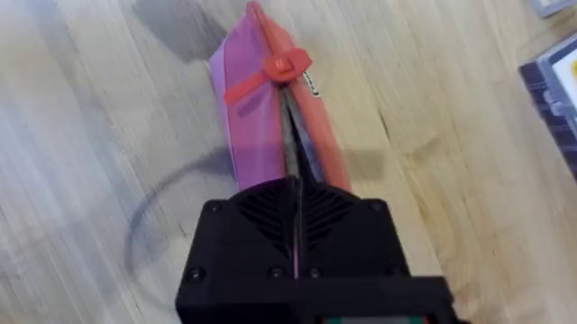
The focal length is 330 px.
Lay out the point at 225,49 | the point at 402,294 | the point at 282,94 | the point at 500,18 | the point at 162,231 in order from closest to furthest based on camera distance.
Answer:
1. the point at 402,294
2. the point at 282,94
3. the point at 225,49
4. the point at 162,231
5. the point at 500,18

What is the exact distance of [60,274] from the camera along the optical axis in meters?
0.28

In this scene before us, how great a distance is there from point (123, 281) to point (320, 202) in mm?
224

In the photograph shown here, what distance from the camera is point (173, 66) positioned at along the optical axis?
0.954 ft

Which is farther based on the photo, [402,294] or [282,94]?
[282,94]

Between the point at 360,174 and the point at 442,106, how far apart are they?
105 mm

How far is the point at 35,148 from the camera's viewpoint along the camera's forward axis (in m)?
0.28

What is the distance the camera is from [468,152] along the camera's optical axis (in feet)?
1.07

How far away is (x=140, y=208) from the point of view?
29.1 centimetres

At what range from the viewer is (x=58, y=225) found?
11.15 inches

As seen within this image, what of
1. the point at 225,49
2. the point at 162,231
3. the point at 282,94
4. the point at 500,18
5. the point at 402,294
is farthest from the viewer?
the point at 500,18

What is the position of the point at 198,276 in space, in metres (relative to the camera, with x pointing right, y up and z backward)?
(-0.034, -0.044, -0.121)

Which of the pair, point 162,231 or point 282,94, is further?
point 162,231

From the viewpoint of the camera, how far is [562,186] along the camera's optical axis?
33.9cm

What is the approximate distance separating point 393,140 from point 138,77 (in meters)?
0.24

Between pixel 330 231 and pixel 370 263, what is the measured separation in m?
0.03

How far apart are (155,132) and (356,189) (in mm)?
190

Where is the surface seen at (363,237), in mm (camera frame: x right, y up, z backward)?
(30, -34, -141)

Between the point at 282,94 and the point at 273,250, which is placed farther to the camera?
the point at 282,94

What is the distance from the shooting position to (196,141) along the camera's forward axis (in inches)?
11.61

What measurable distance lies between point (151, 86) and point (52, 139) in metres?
0.09

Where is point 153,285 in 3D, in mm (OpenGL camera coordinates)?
(-124, -115, -294)

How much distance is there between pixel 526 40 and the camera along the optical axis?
13.00 inches
